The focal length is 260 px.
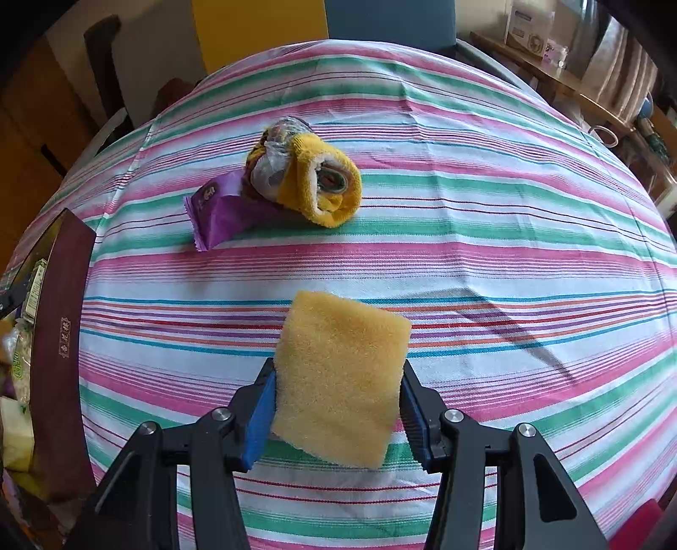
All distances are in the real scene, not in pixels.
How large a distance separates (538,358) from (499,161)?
0.174 m

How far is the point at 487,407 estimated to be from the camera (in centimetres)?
11.3

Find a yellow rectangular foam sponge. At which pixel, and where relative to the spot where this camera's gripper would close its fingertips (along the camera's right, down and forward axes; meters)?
(340, 380), offset (0.001, -0.004, -0.033)

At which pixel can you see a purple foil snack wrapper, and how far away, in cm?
(220,207), 14.0 cm

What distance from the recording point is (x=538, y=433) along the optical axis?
0.059 metres

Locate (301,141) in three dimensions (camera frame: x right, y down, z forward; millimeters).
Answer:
(-18, -82, 120)

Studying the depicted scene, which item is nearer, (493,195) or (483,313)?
(483,313)

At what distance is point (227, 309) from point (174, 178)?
165mm

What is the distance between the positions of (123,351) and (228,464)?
0.468 feet

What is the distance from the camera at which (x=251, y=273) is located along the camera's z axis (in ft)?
0.505

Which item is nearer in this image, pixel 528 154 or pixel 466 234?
pixel 466 234

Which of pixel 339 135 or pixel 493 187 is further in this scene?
pixel 339 135

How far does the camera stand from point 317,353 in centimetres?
10.2

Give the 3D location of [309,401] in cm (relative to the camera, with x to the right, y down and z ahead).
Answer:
(-1.1, 4.2, 9.7)

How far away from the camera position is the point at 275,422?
10.0cm

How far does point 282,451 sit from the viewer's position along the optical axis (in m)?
0.113

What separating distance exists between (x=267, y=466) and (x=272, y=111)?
1.011ft

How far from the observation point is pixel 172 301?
0.492ft

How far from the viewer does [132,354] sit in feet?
0.446
